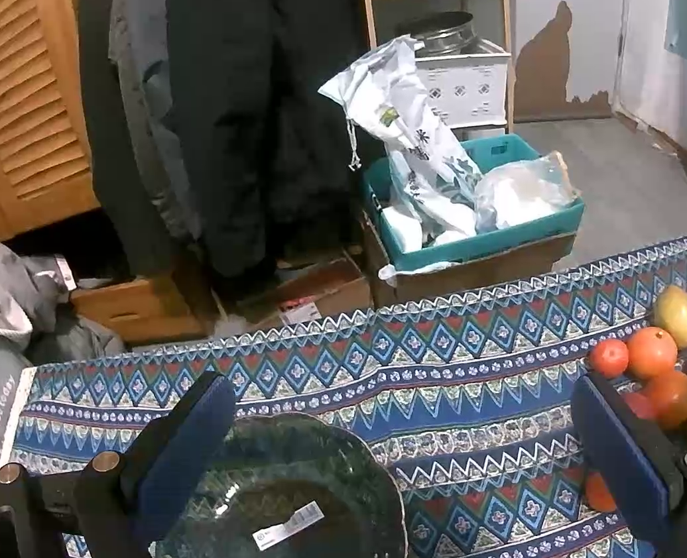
When the spot at pixel (563, 487) and the spot at pixel (76, 426) are compared by distance to the camera, the closer is the spot at pixel (563, 487).
Of the spot at pixel (617, 148) and the spot at pixel (518, 211), the one farther from the camera is the spot at pixel (617, 148).
Looking through the camera, the spot at pixel (319, 158) is about 66.2 cm away.
From the viewpoint of this photo, the spot at pixel (686, 328) is 34.4 cm away.
Judging by eye, the spot at pixel (304, 227) is 77.7 cm from the camera.
